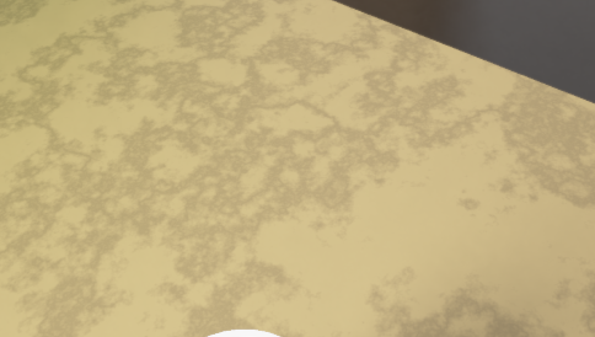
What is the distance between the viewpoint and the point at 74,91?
1.863ft

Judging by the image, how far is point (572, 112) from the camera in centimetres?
48.4

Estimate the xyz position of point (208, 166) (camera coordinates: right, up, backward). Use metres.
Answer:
(-0.068, 0.001, -0.483)

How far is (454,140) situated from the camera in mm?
476

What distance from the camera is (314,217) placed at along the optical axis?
43.7cm

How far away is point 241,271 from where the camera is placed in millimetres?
410

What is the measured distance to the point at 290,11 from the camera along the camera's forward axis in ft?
2.055

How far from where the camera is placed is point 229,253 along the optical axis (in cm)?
42.1

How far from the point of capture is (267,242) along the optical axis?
425mm

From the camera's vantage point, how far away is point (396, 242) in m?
0.413
